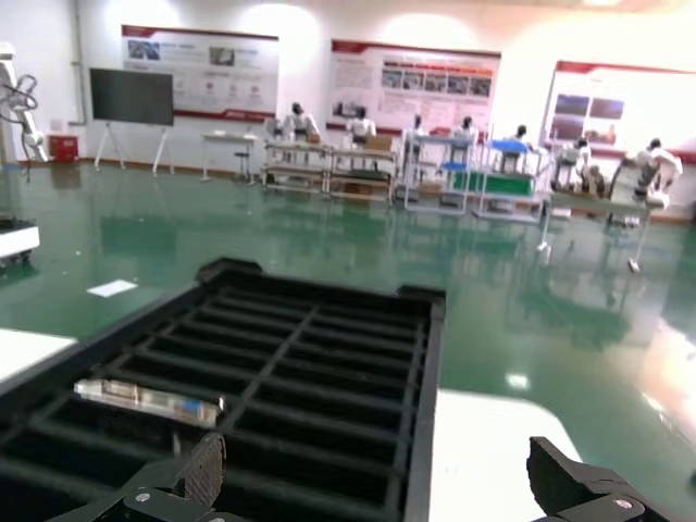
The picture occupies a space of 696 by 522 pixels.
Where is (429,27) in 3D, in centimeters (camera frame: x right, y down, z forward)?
(115.3, -346.2, 620.1)

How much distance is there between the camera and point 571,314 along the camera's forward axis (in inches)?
121.41

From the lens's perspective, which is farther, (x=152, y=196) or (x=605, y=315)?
(x=152, y=196)

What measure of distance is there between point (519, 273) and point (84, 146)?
681.3 cm

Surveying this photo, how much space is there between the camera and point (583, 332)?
2814 mm

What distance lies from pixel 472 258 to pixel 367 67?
3789mm

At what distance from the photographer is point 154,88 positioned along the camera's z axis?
6246mm

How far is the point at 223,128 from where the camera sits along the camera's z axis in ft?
22.843

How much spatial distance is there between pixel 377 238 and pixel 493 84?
3.450m

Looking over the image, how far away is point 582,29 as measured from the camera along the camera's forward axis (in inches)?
232.36

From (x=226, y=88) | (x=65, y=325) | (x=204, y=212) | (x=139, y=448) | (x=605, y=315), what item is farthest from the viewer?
(x=226, y=88)

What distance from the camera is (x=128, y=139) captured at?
6849 millimetres

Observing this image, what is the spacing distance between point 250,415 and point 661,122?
24.756 feet

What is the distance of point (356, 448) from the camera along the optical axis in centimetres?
33.1

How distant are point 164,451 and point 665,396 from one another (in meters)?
2.601

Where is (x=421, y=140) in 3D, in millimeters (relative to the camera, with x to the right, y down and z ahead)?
(1026, -1778, 6158)

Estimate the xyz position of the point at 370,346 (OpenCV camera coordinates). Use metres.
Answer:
(0.022, 0.091, 0.473)

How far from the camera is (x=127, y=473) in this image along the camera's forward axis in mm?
291

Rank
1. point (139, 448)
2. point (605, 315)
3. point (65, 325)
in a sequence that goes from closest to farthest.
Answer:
point (139, 448)
point (65, 325)
point (605, 315)

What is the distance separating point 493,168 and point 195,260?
4.658 meters

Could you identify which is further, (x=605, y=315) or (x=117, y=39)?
(x=117, y=39)

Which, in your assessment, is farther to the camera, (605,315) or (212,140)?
(212,140)

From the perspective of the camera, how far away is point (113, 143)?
6801 millimetres
